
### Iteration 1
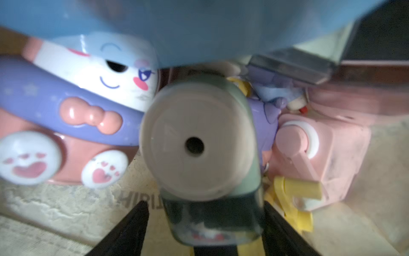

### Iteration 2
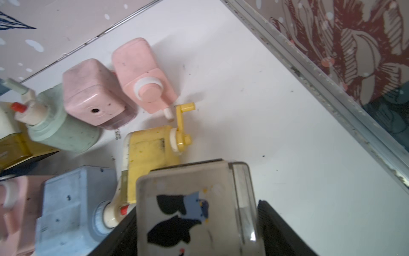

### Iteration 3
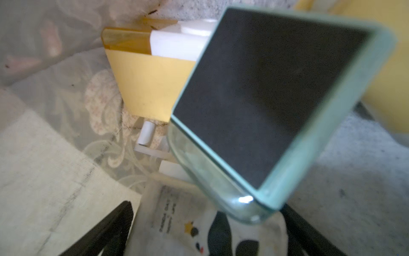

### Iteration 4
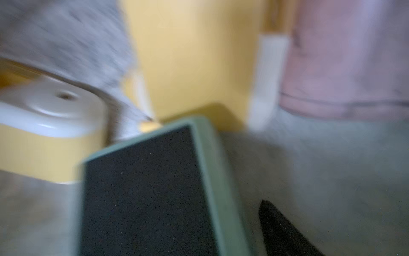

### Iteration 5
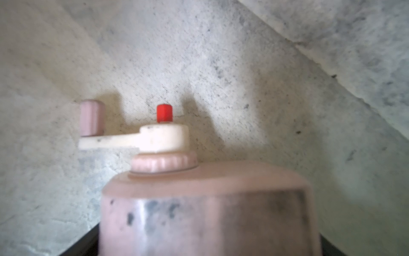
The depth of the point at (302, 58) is 11.1 centimetres.
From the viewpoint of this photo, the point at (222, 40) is 10.7 centimetres away.
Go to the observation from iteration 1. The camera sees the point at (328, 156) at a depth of 11.0 centimetres.
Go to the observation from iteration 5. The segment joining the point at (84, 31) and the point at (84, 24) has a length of 0.5 centimetres.
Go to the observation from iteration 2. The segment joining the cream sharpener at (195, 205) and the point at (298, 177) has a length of 17.3 centimetres.
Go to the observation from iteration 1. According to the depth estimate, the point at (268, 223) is 8.0 centimetres from the camera.
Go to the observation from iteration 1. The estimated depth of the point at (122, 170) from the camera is 7.2 centimetres.
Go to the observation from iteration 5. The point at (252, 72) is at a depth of 10.8 centimetres.
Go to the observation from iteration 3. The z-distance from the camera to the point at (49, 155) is 7.1 centimetres.
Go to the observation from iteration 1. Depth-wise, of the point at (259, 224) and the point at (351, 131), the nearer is the point at (259, 224).
